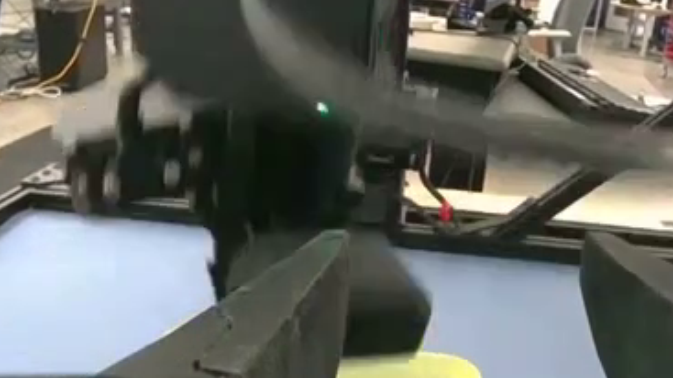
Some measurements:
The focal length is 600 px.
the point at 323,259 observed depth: 9.3 centimeters
